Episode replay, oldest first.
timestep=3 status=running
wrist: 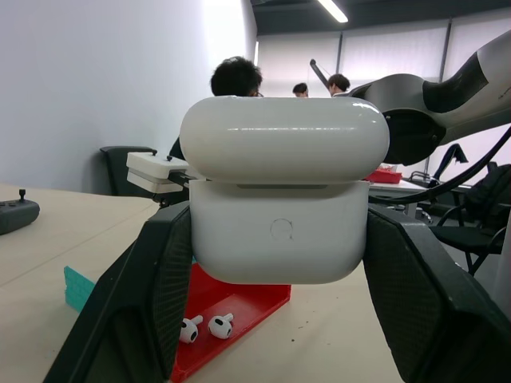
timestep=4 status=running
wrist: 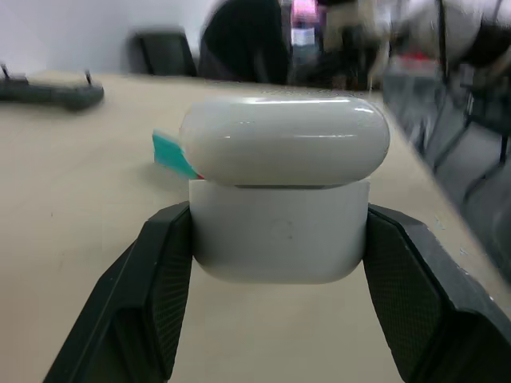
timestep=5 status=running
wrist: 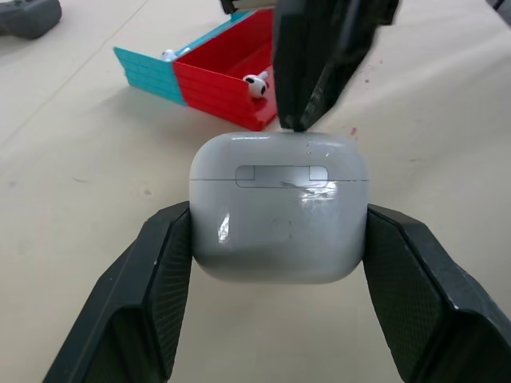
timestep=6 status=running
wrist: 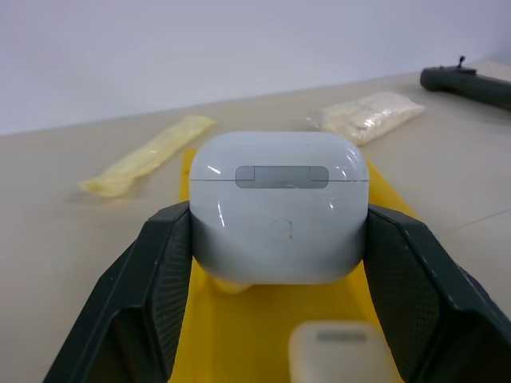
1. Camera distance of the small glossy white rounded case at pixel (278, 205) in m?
0.086
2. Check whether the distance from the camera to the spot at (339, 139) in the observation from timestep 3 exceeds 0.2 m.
no
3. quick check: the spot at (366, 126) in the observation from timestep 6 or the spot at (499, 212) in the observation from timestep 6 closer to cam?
spot at (499, 212) in the observation from timestep 6
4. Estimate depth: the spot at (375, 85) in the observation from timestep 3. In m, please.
0.310
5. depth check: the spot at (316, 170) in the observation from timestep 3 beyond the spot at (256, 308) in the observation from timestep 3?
no
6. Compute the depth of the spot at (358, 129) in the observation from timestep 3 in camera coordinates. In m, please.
0.075
